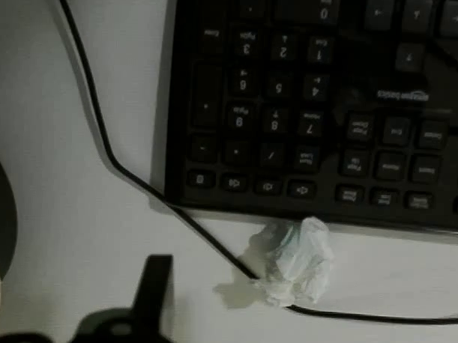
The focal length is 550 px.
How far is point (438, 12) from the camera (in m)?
0.276
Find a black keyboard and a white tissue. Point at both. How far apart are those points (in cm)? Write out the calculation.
Black keyboard: at (411, 97), depth ≈ 28.8 cm
White tissue: at (294, 283), depth ≈ 30.8 cm
Difference in the image plane ≈ 11.5 cm
Depth difference = 30.8 − 28.8 = 2.0 cm
Straight-line distance = √(difference in the image plane² + depth difference²) = √(11.5² + 2.0²) = 11.7 cm
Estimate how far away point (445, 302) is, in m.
0.345
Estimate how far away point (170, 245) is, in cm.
35.1
